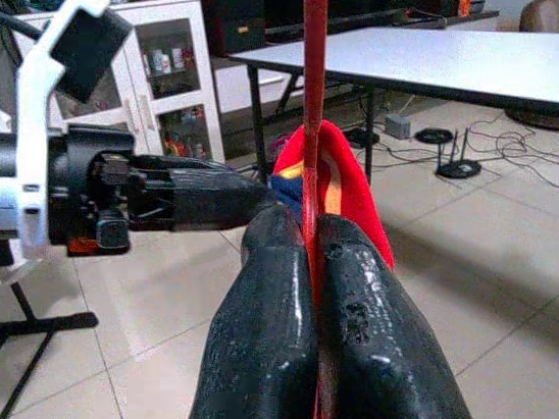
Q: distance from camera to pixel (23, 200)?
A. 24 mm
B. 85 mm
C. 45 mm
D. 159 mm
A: D. 159 mm
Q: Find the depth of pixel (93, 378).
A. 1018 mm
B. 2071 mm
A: A. 1018 mm
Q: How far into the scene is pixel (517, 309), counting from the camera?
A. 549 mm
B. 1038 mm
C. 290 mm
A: B. 1038 mm
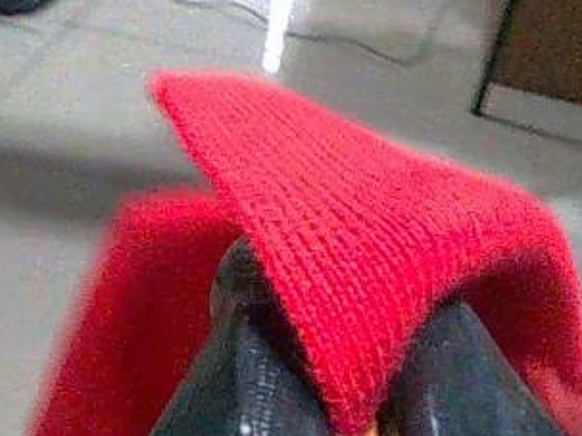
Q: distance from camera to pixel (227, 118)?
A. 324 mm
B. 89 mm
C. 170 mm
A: B. 89 mm
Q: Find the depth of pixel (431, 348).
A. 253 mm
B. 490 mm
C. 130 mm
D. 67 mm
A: D. 67 mm
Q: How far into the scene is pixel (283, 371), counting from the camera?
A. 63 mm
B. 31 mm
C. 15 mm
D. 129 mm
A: A. 63 mm
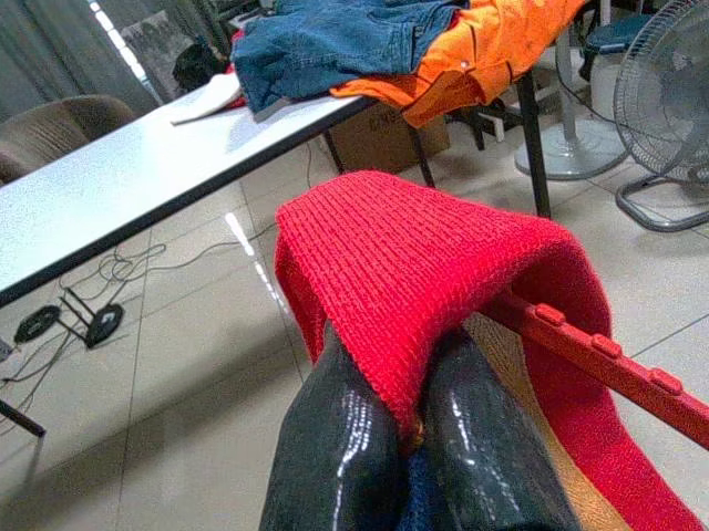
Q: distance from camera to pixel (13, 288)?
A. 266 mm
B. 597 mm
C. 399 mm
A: B. 597 mm
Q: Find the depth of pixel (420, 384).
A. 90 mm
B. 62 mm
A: B. 62 mm
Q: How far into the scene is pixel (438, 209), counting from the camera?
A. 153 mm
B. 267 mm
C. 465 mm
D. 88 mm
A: D. 88 mm
